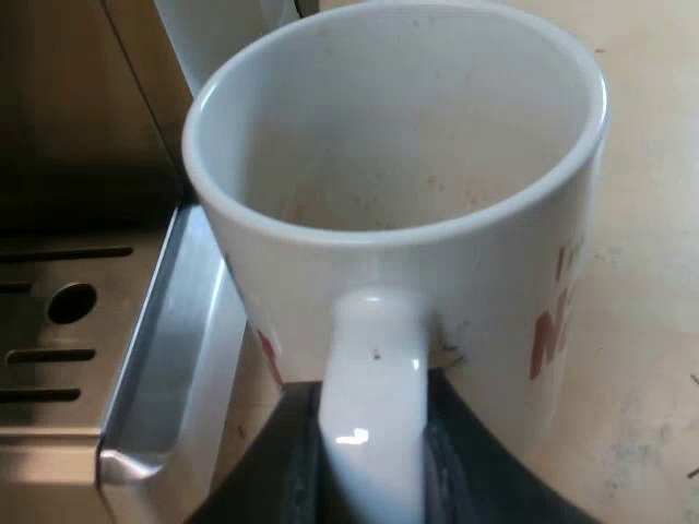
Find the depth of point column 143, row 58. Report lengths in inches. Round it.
9 inches
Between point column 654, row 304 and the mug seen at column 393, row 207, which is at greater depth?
point column 654, row 304
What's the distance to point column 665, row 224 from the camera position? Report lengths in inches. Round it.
12 inches
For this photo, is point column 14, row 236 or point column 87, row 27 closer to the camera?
point column 87, row 27
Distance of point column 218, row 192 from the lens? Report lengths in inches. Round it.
5 inches
